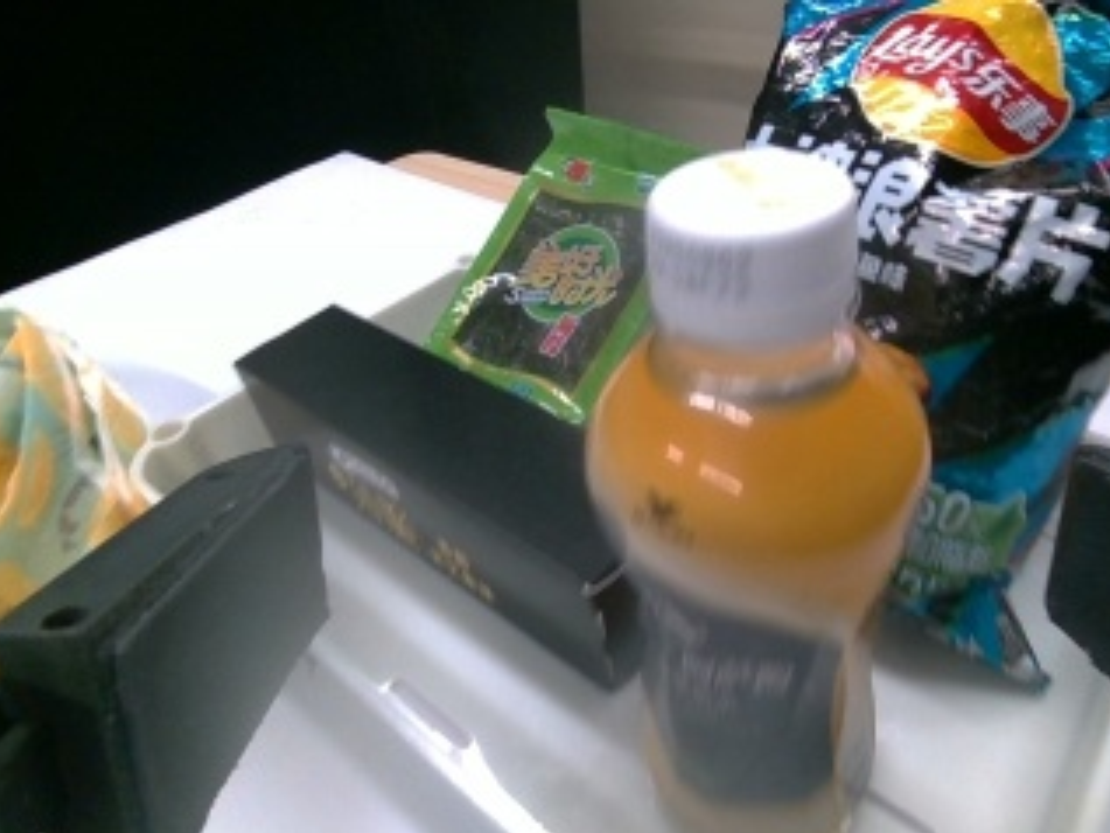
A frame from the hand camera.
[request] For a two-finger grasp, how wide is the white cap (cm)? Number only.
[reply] 3.1
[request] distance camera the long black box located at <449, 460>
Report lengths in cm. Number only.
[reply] 24.2
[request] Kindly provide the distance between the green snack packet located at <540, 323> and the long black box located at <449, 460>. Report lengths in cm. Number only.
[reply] 11.5
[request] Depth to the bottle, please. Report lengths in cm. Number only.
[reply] 11.9
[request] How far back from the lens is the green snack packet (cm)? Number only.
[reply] 34.0
